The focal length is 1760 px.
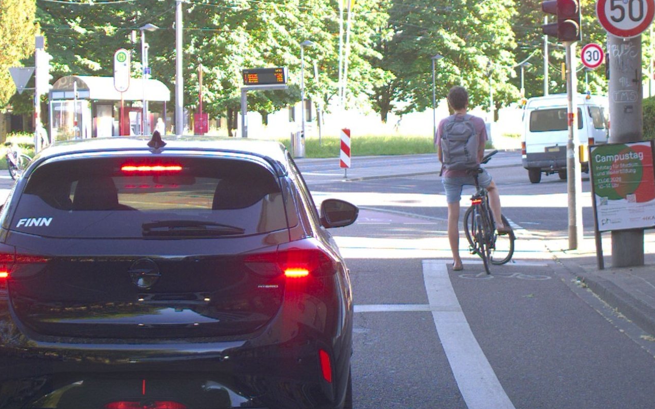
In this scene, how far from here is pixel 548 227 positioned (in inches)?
997

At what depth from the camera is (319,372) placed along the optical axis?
703cm

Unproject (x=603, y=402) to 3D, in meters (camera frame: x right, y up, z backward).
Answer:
(1.51, -1.08, -9.72)

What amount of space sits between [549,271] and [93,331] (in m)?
11.6

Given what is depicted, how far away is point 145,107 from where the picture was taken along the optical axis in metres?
63.3

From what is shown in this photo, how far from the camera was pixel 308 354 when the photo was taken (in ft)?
22.9

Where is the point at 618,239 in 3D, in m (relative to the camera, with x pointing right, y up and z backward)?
(3.74, -0.44, -22.76)

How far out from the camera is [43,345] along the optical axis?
6919 millimetres

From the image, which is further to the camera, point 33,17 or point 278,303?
point 33,17

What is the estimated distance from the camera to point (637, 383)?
10.5 m

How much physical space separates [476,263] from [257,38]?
190 ft

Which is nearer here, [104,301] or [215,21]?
[104,301]

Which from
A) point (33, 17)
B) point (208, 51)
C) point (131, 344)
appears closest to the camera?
point (131, 344)

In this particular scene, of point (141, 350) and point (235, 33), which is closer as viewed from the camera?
point (141, 350)

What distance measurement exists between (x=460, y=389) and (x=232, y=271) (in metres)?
3.43

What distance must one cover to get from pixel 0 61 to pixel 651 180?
3139 cm

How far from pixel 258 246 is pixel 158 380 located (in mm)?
653

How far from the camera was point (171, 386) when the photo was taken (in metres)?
6.90

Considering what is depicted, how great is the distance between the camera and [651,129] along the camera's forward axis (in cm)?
3842

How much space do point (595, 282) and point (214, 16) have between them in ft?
196

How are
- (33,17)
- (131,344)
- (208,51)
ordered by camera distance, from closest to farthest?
(131,344) < (33,17) < (208,51)

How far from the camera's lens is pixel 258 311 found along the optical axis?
7007 millimetres

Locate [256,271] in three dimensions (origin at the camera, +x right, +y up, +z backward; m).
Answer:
(-0.28, -0.27, -6.96)
